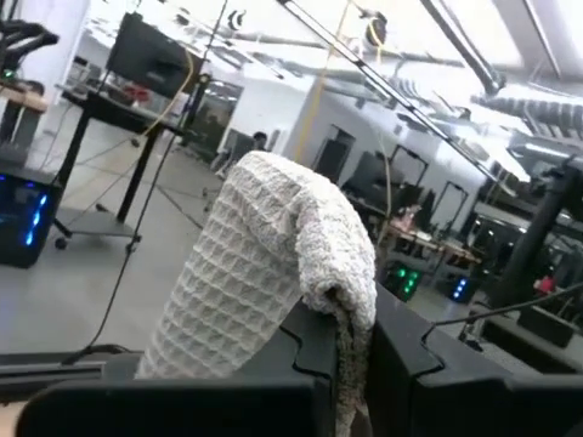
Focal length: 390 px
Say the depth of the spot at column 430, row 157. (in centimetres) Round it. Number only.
469

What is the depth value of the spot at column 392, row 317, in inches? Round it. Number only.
3

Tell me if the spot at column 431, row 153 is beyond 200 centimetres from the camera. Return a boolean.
True

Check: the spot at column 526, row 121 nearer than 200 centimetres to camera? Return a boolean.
False

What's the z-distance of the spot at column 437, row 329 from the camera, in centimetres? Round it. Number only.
7

